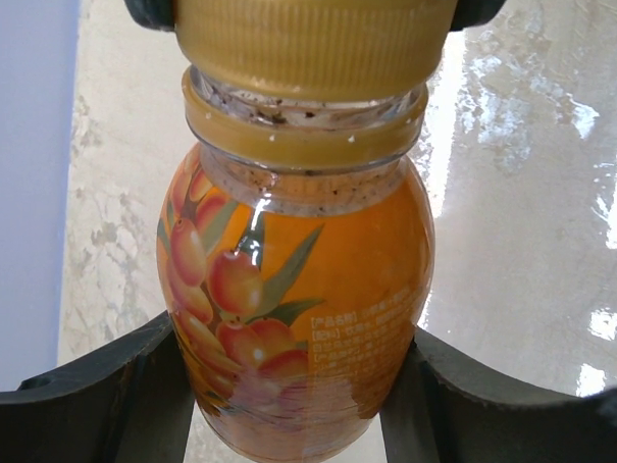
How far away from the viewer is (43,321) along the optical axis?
51.8 cm

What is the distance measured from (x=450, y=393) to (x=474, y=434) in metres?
0.013

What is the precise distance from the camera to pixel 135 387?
3.31 inches

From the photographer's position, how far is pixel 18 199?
47.5cm

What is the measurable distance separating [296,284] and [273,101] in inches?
1.12

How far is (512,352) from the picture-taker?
1.008 ft

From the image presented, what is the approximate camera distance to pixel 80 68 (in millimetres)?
507

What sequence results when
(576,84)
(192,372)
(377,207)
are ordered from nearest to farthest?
(377,207) < (192,372) < (576,84)

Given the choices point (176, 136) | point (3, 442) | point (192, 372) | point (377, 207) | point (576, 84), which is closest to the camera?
point (3, 442)

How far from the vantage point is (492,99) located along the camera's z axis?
0.312 metres

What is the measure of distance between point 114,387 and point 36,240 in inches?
20.57

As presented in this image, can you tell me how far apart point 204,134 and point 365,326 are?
44 mm

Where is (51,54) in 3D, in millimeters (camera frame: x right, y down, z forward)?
(-316, -217, 489)

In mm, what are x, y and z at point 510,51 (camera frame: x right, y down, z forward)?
(156, -139, 306)

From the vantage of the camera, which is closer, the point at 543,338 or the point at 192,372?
the point at 192,372

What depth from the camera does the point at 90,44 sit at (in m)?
0.499

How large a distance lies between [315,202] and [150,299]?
1.466 feet

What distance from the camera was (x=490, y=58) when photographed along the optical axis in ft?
1.025

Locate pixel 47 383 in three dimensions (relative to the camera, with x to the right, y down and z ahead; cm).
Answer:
(-4.8, 2.8, 7.2)

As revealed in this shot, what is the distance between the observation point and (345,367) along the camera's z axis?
0.076 m

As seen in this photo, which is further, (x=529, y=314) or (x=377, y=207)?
(x=529, y=314)

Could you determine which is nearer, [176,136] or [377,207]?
[377,207]

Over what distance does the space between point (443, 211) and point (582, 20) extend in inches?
6.58
